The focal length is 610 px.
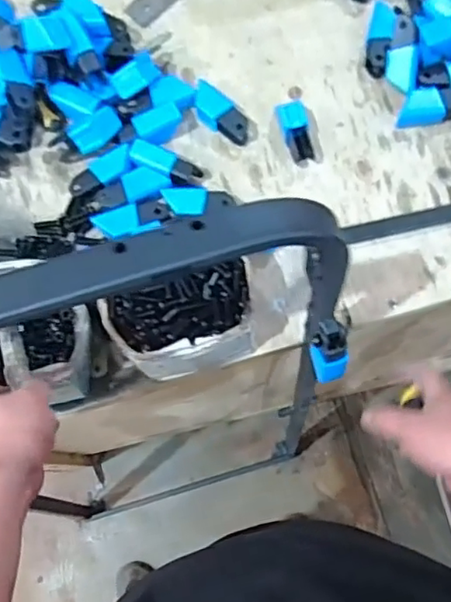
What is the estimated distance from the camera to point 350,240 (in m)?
0.74

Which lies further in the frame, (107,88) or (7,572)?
(107,88)

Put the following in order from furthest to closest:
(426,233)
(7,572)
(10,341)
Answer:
(426,233)
(10,341)
(7,572)

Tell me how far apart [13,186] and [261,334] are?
35.1 centimetres

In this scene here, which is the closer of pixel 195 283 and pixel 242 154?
pixel 195 283

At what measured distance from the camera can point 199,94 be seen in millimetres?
775

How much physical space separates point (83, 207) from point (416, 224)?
15.54 inches

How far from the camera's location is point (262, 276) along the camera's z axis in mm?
729

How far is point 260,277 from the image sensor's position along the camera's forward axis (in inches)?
28.70

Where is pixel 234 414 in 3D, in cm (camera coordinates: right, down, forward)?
(2.2, 25.4, 131.3)

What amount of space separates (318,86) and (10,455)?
59.1cm

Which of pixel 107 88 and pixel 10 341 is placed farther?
pixel 107 88

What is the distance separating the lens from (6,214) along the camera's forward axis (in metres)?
0.76

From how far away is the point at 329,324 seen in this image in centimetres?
55.2

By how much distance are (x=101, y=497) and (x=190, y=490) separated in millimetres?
205

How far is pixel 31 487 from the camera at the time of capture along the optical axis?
18.59 inches

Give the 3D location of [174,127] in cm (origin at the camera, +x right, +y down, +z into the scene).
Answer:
(-5.9, -19.7, 75.4)

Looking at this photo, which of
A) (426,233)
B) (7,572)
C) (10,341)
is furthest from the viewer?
(426,233)

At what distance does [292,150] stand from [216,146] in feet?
0.30

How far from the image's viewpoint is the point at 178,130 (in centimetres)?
78.1

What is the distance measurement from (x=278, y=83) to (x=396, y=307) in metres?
0.33

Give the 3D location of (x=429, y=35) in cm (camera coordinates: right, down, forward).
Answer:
(24.8, -31.4, 78.1)

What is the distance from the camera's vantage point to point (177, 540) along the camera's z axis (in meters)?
1.36
